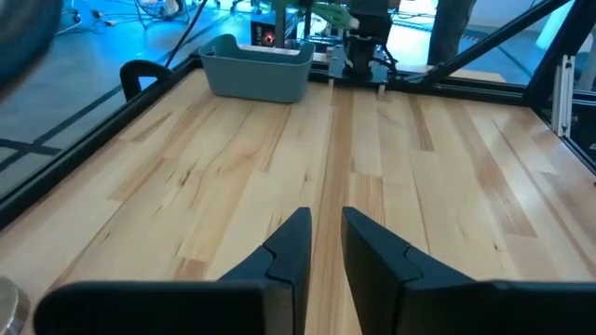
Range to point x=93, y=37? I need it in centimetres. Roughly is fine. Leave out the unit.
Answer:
363
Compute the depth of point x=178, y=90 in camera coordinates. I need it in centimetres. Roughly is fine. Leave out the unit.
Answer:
61
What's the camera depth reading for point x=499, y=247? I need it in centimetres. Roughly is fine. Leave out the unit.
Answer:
34
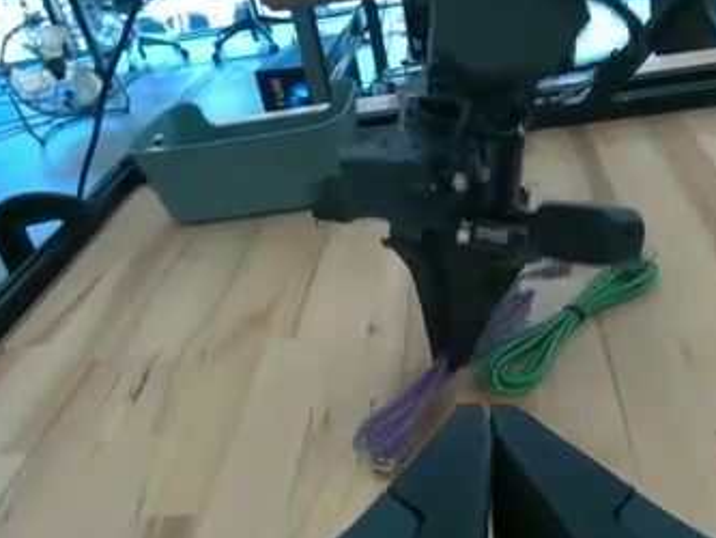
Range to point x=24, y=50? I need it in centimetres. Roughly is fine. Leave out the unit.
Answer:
477
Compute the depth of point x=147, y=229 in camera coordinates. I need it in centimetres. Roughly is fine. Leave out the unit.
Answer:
72
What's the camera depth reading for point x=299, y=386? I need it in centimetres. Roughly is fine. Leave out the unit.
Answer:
45
